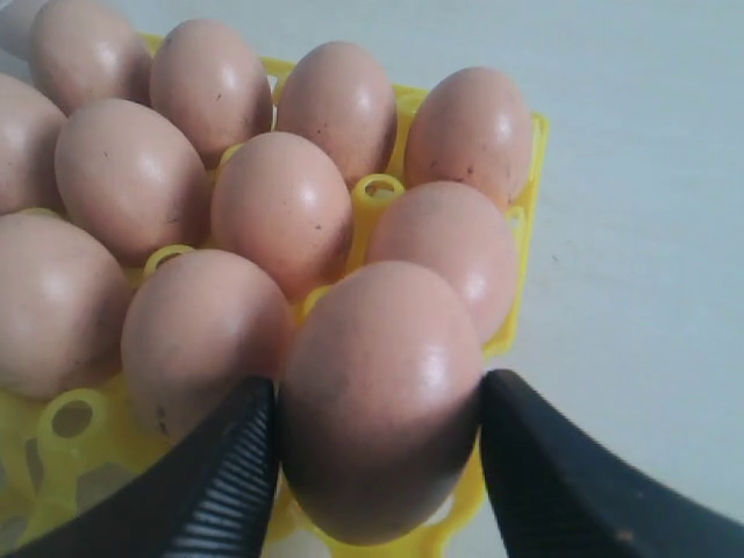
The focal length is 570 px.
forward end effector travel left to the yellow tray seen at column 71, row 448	0.9 centimeters
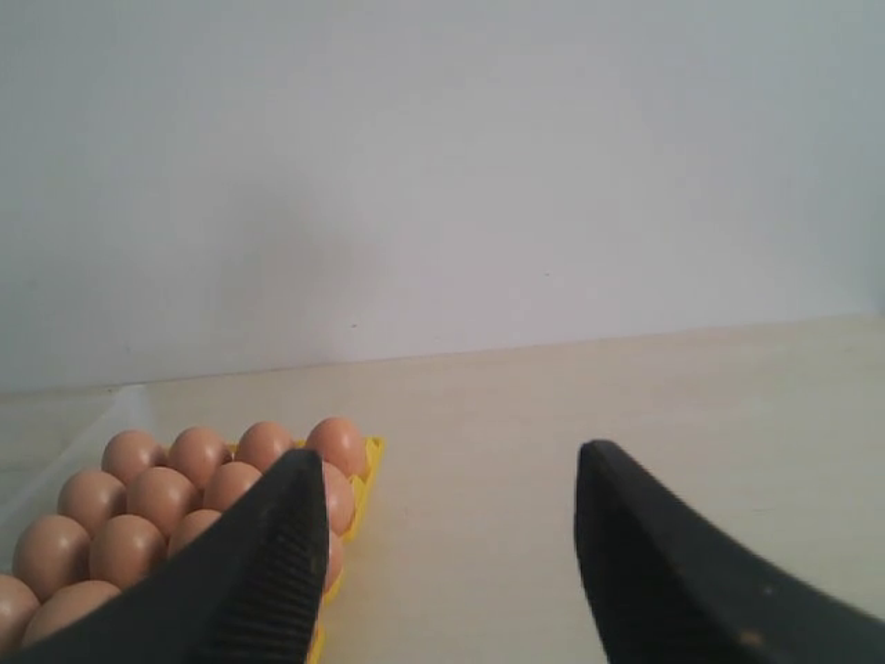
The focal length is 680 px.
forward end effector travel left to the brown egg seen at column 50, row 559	20.6 centimeters
